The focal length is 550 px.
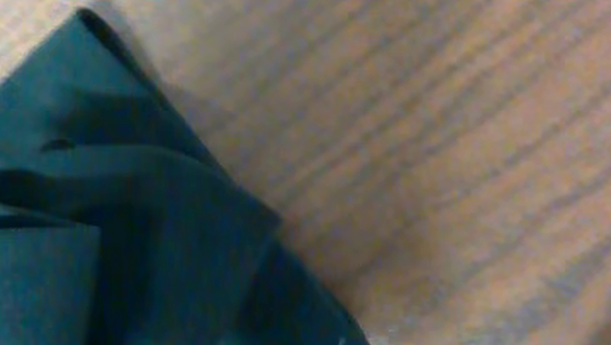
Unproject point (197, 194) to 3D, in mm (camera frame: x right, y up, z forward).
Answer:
(-26, -5, 130)

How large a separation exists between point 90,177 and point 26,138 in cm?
4.1

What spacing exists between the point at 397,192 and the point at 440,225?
1.2 cm

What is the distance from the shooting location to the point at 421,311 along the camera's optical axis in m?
0.13

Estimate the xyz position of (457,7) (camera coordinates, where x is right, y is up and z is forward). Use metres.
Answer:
(0.036, 0.040, 0.142)

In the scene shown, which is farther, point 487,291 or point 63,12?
point 63,12

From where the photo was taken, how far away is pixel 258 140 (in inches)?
5.68

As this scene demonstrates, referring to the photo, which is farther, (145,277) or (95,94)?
(95,94)

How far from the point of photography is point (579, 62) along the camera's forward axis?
136 mm

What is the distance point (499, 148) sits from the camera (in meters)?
0.14

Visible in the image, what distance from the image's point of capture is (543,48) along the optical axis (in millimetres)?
138

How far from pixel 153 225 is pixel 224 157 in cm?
2.8

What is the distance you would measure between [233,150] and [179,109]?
1.9 cm

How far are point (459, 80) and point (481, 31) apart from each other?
0.01 meters

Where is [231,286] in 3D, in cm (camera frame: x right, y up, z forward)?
(-1.8, -2.8, 13.2)

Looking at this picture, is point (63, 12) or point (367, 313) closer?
point (367, 313)

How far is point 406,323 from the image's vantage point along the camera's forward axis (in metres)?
0.13

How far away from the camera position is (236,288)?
0.13 meters

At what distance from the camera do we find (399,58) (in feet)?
0.47

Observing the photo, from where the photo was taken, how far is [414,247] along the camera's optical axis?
0.14 m

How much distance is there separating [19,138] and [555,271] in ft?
0.47
